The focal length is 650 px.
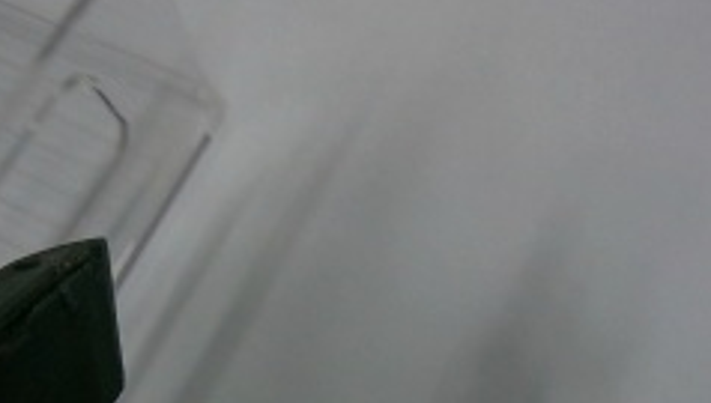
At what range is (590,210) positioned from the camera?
0.633 ft

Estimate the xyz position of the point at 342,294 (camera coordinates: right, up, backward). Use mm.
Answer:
(-4, -27, -189)

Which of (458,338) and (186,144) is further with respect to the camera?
(186,144)

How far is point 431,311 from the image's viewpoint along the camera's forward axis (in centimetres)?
18.5

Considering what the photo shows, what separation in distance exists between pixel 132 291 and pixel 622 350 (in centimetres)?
14.3

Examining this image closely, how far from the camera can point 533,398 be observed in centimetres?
17.4

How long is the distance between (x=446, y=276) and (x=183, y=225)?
0.266 feet

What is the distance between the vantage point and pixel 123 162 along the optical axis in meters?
0.209

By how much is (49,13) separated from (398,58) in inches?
4.83

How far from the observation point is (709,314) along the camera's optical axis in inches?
7.03

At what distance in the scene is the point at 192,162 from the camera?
0.680ft

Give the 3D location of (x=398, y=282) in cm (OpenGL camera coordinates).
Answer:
(1.3, -2.4, -18.9)

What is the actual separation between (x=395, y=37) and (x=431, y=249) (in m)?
0.075

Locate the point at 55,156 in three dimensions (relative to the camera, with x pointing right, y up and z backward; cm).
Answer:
(-9.5, 1.4, -21.0)

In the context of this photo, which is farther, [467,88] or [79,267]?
[467,88]

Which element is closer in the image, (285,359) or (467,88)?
(285,359)

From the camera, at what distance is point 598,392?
0.173m

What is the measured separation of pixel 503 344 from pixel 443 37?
103mm

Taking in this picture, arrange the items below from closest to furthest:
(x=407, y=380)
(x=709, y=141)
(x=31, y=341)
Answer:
1. (x=31, y=341)
2. (x=407, y=380)
3. (x=709, y=141)

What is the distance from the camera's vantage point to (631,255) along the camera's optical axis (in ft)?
0.613

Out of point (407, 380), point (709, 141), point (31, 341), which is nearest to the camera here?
point (31, 341)

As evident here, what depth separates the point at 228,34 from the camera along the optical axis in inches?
8.83

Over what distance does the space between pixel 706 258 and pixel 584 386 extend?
54 mm
